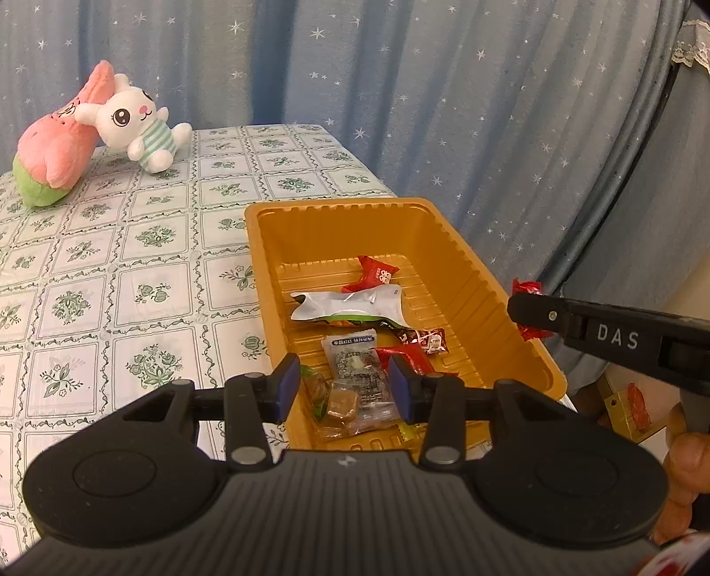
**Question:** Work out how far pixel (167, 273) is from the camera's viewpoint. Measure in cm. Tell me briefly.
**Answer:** Somewhere near 31.4 cm.

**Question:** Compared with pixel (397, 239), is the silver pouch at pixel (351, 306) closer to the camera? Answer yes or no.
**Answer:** Yes

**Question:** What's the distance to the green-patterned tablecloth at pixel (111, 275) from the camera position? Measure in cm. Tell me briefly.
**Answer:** It's 29.5 cm away.

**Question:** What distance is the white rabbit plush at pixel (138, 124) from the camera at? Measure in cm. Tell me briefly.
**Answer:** Estimated at 38.5 cm.

